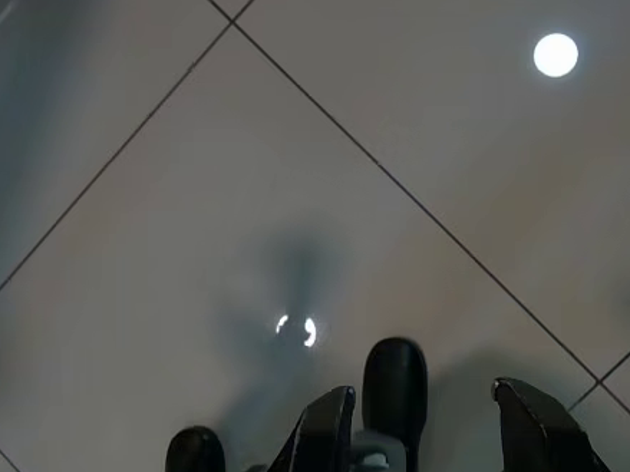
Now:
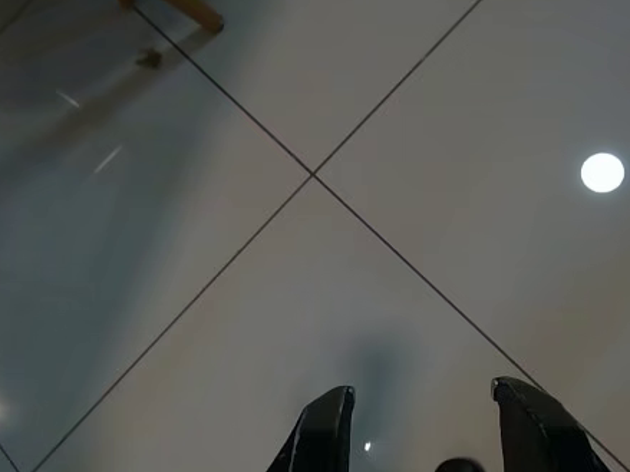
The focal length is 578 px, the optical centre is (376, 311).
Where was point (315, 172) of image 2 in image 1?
[234, 20]
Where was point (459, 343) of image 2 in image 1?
[398, 218]
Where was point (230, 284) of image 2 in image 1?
[144, 150]
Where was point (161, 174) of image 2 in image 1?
[53, 15]
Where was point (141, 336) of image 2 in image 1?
[44, 209]
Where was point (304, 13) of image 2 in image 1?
out of view
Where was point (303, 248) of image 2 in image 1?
[226, 110]
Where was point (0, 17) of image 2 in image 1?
out of view
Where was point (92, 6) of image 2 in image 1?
out of view
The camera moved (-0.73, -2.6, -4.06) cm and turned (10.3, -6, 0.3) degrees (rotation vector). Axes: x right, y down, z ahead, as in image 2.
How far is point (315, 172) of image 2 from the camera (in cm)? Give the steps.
Same point in image 1: (234, 20)
Lens distortion: small
Corrected for the turn = (234, 20) rotated by (-10.3, 6, -0.3) degrees = (303, 145)
Parallax in y = 145 − 172 = -27 px
Pixels from centre = 145 − 311 = -166 px
Depth = (focal length × move down − pixels from centre × move ahead) / parallax = (578 × (-2.6) − (-166) × (-4.06)) / (-27) = (-1502.8 − 673.96) / (-27) = -2176.76 / (-27) = 80.6 cm
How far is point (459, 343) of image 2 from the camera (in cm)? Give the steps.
Same point in image 1: (398, 218)
Lens distortion: small
Corrected for the turn = (398, 218) rotated by (-10.3, 6, -0.3) degrees = (458, 322)
Parallax in y = 322 − 343 = -21 px
Pixels from centre = 322 − 311 = 11 px
Depth = (focal length × move down − pixels from centre × move ahead) / parallax = (578 × (-2.6) − 11 × (-4.06)) / (-21) = (-1502.8 − (-44.66)) / (-21) = -1458.14 / (-21) = 69.4 cm
